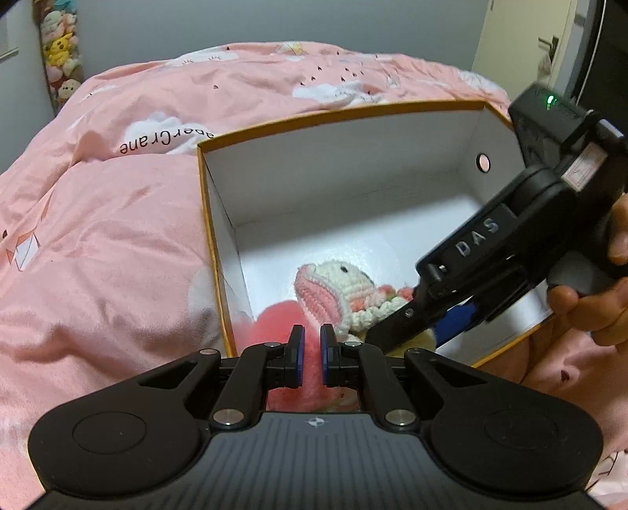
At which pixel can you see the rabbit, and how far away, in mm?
(338, 286), 196 mm

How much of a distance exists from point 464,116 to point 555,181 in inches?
8.13

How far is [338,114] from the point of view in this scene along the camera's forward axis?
228 mm

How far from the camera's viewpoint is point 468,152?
1.021 ft

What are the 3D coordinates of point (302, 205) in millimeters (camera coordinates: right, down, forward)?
(-16, -63, 317)

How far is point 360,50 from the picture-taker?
1.747 m

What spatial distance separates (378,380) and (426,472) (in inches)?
1.43

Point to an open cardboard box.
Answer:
(219, 251)

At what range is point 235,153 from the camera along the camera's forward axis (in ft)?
0.751

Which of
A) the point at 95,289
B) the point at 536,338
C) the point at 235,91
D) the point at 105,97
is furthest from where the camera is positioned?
the point at 105,97

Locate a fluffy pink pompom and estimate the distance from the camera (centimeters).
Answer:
(274,325), 18.4 centimeters

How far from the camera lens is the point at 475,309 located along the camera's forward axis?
18.7 centimetres

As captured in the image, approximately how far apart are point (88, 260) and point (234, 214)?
16.0 centimetres

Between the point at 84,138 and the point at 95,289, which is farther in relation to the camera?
the point at 84,138

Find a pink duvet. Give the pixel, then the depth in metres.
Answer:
[128,243], 0.195 metres

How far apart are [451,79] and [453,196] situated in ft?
2.912

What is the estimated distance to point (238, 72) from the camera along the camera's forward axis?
1.531 feet

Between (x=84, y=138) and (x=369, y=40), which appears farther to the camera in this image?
(x=369, y=40)

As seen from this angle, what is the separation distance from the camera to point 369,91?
62.2 cm

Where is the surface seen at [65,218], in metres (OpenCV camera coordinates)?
(-0.277, -0.050, 0.233)

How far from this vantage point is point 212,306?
0.637ft
